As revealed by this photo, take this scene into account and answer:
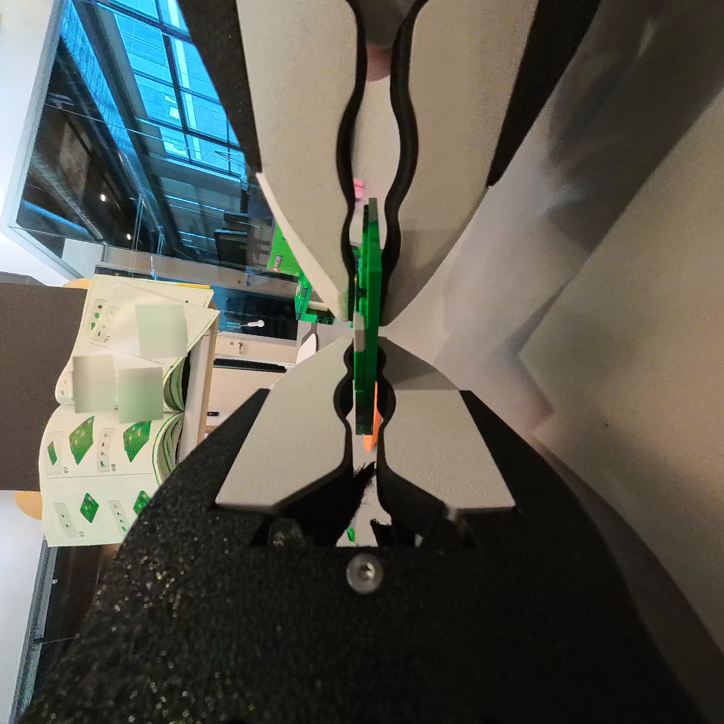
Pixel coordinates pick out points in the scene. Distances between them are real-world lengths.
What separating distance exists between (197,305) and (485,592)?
47.9 centimetres

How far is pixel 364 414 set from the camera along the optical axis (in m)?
0.11

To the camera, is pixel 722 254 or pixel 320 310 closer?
pixel 722 254

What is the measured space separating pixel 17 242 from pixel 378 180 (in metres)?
3.15

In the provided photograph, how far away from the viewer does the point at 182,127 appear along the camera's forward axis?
4383 millimetres

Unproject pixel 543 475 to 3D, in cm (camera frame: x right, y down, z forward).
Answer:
(4.2, 2.6, 7.0)

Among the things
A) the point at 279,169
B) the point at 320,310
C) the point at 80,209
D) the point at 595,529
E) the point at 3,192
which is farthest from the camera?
the point at 80,209

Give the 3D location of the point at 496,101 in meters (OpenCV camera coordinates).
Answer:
(0.033, -0.063, 0.074)

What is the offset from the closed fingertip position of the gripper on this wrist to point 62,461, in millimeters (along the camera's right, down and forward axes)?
(-385, 137, 246)

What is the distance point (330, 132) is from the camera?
7.8 cm

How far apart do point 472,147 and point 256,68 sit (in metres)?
0.06

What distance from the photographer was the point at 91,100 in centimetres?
335.8

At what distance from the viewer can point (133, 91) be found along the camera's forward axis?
3873mm

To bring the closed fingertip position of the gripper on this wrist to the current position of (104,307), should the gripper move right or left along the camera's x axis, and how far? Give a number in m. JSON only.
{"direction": "left", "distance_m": 0.376}

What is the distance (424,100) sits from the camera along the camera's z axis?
74 mm

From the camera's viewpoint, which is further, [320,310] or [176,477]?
[320,310]

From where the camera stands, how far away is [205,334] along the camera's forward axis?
0.44 meters

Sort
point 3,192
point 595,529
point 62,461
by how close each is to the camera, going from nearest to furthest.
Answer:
1. point 595,529
2. point 62,461
3. point 3,192

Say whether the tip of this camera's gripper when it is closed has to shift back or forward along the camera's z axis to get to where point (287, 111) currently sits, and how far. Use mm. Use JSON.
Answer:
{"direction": "back", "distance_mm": 68}

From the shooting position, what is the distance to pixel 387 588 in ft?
0.16

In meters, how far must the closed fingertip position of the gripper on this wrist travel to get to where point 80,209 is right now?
5.04

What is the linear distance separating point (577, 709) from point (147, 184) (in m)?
6.34

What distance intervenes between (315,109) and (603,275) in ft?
0.32

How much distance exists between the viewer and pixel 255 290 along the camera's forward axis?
3.88m

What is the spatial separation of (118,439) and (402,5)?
47.6cm

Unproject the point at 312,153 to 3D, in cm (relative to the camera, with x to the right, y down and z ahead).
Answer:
(-1.3, -5.5, 8.0)

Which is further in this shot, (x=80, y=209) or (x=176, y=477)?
(x=80, y=209)
